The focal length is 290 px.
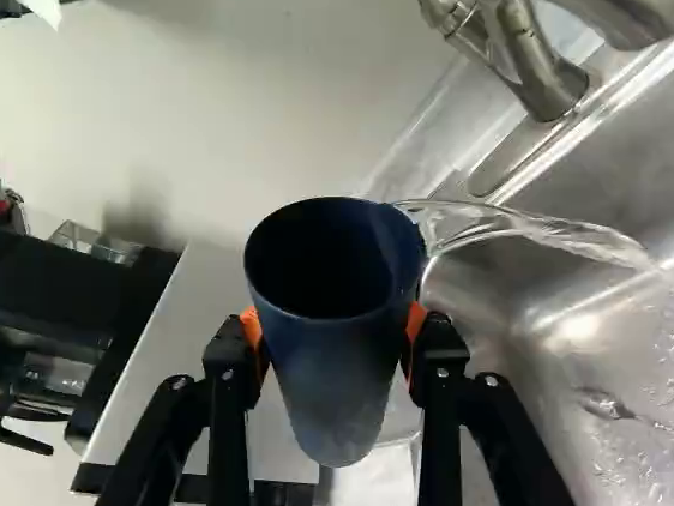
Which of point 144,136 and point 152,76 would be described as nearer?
point 152,76

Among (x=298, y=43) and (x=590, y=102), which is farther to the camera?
(x=298, y=43)

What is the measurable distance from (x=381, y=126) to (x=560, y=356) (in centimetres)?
41.7

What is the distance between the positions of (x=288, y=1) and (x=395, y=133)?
8.52 inches

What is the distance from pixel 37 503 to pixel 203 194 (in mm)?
779

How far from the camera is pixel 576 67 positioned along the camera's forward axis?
0.267m

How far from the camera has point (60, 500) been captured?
60.9 cm

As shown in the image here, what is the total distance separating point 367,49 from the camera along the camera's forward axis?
0.363 metres

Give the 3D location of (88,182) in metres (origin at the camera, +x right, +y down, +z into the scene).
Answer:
(-0.471, -0.133, 0.527)

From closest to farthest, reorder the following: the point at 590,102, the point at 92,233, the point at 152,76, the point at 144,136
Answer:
the point at 590,102 → the point at 152,76 → the point at 144,136 → the point at 92,233

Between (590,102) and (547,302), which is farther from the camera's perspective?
(547,302)

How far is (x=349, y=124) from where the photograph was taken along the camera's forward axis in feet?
1.424

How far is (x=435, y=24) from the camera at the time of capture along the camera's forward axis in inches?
9.95

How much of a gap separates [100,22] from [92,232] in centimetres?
33.8

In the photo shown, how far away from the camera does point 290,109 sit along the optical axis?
42.0 cm

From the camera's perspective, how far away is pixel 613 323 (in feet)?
1.206

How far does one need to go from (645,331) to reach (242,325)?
46.3 centimetres

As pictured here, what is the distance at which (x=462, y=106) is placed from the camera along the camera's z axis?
386 mm

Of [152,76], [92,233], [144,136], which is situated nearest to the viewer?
[152,76]

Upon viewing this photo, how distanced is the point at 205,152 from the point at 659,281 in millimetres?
656

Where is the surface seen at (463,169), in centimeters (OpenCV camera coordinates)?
(18.6, -12.3, 42.4)

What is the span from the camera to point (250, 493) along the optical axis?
0.085 metres

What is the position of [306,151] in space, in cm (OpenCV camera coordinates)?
(-5.1, -16.7, 47.0)
